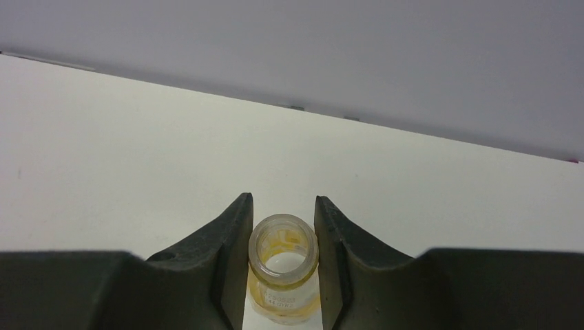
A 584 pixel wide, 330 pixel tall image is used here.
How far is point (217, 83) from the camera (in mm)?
468

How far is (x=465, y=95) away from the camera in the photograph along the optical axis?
0.382 metres

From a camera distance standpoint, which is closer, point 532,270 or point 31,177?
point 532,270

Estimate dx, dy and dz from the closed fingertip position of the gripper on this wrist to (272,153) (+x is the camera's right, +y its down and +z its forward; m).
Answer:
(-0.022, -0.034, 0.289)

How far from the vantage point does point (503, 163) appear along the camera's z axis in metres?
0.442

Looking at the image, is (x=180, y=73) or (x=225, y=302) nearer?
(x=225, y=302)

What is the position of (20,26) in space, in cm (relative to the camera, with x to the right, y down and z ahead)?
(-39.7, -20.4, 43.6)

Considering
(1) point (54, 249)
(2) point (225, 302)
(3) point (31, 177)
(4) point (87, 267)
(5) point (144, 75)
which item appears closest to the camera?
(4) point (87, 267)

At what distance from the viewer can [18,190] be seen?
0.404 metres

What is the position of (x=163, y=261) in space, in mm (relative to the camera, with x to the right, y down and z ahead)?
(-30, 23, 71)

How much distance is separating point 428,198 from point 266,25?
0.313m

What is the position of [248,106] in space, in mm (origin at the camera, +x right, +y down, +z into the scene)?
(-64, -91, 470)

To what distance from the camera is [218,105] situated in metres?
0.470

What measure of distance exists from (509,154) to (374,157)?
209 mm

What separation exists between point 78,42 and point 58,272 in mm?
541

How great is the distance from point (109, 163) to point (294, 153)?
0.265 m

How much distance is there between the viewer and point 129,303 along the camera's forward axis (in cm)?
3.9

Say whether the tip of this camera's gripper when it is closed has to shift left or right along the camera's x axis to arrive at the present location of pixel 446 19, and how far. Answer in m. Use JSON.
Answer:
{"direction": "right", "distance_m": 0.159}

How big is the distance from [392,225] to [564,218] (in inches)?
9.60

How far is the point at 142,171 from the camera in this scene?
0.421 m

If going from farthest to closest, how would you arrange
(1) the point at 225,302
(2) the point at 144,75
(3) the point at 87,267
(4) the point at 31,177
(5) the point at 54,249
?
1. (2) the point at 144,75
2. (4) the point at 31,177
3. (5) the point at 54,249
4. (1) the point at 225,302
5. (3) the point at 87,267

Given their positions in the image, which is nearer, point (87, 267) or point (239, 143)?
point (87, 267)

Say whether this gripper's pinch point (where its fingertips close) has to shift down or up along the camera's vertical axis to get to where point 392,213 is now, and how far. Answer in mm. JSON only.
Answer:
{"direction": "down", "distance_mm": 48}

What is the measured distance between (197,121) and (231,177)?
10.9 cm

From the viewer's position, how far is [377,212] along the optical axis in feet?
1.333

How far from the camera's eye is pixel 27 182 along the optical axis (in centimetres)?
40.8

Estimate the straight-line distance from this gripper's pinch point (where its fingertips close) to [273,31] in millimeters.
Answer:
271
